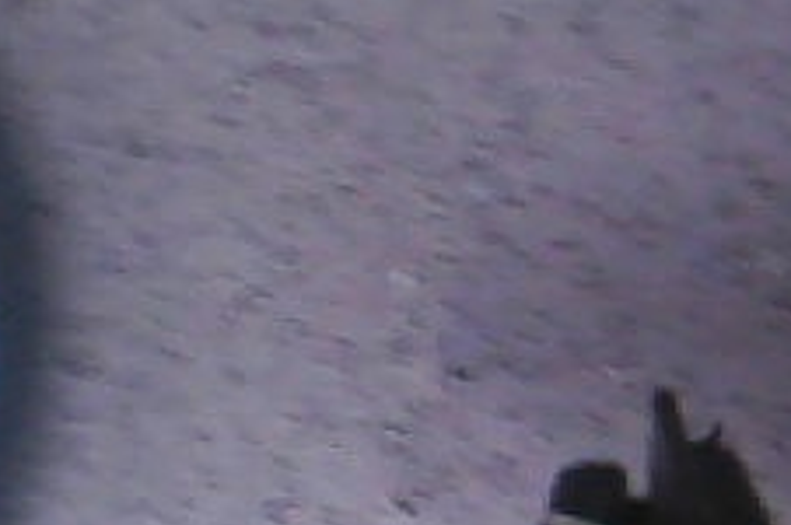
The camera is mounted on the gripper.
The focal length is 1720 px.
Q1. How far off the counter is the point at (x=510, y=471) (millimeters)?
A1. 0

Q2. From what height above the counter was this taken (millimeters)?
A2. 302

